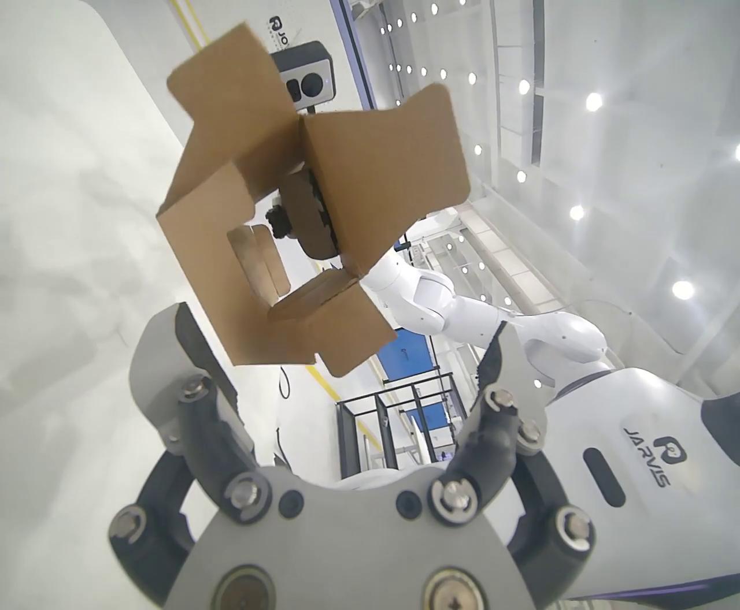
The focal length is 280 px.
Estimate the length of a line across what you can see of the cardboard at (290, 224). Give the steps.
Actual span ≈ 12.0 cm
Opposite edges: (248, 364), (325, 113)
Span in pixels = √((325 - 248)² + (364 - 113)²) = 263 px
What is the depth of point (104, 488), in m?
0.20
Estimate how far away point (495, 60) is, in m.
3.98
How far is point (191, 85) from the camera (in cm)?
9.4
